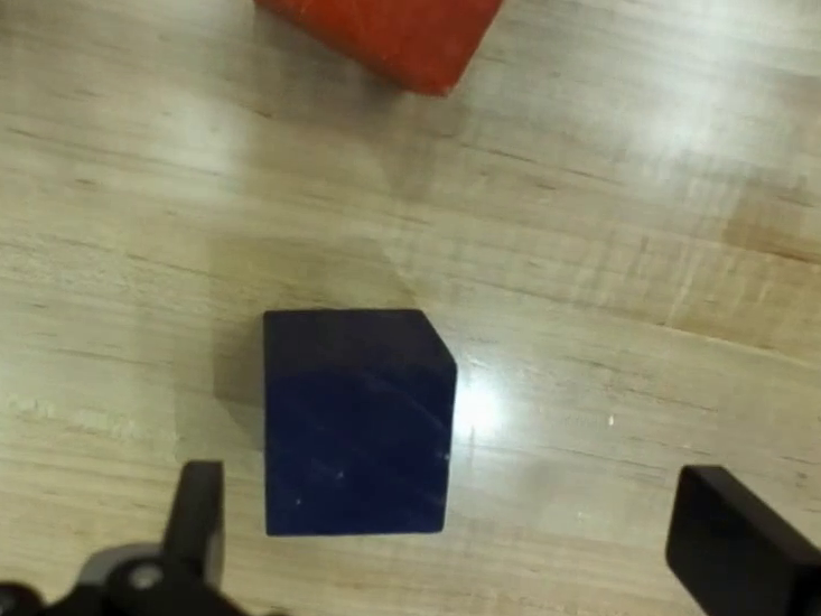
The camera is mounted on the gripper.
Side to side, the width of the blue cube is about five centimetres.
